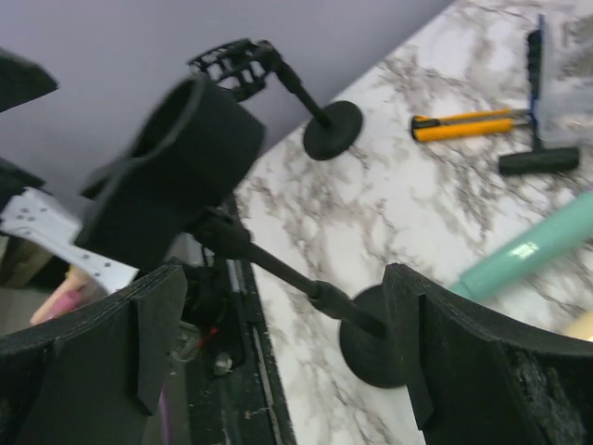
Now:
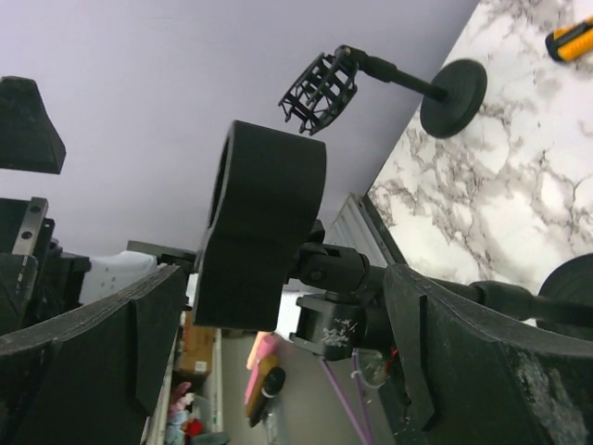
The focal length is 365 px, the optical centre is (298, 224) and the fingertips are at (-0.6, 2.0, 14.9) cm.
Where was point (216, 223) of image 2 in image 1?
[154, 155]
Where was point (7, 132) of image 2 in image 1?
out of view
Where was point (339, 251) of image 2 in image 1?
[231, 220]
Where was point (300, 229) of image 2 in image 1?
[220, 189]
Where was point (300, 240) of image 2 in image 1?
[209, 198]
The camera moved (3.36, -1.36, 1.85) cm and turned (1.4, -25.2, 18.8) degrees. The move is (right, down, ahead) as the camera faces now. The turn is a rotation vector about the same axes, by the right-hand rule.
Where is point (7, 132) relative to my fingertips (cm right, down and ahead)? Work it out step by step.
Match in image 1: out of view, so can't triangulate
Depth by eye ≈ 20.6 cm
Right of the camera ≈ -16.7 cm
Down from the camera ≈ -5.3 cm
From the fingertips = (right, down, depth) - fingertips = (-16.7, -5.3, 20.6) - (-0.6, 2.0, 14.9) = (-16.1, -7.3, 5.7) cm
Between the fingers? no
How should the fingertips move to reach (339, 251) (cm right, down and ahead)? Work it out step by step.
Match in image 1: (231, 220)
Lens distortion: small
With the camera's turn undone = (231, 220) rotated by (-1.4, 25.2, -18.8) degrees = (395, 224)
Disparity in x = 395 - 339 = 56 px
Pixels from centre = 395 - 298 = 97 px
Depth = (focal length · move right - pixels from centre · move ahead) / disparity = (365 · 3.36 - 97 · 1.85) / 56 = (1226.4 - 179.45) / 56 = 1046.95 / 56 = 18.7 cm
Right of the camera = (x - centre x) · depth / focal length = (339 - 298) · 18.7 / 365 = 2.1 cm
Down from the camera = (y - centre y) · depth / focal length = (251 - 224) · 18.7 / 365 = 1.4 cm
From the fingertips = (right, down, depth) - fingertips = (2.1, 1.4, 18.7) - (-0.6, 2.0, 14.9) = (2.7, -0.6, 3.8) cm
Between the fingers? no
